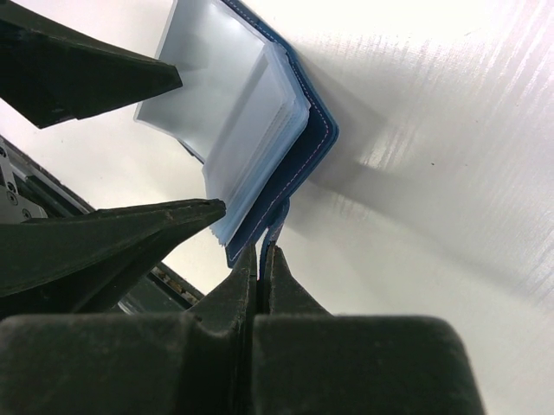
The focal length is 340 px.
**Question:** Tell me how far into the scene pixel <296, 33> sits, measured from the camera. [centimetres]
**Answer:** It's about 17.9 cm away.

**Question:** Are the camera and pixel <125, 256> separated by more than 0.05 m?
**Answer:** Yes

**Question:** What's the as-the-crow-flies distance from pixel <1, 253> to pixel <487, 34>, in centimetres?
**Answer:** Estimated: 18.3 cm.

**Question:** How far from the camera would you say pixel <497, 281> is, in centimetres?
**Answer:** That's 16.0 cm.

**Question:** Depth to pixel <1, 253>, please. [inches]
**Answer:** Roughly 3.4 in from the viewpoint.

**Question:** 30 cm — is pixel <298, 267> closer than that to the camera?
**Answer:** Yes

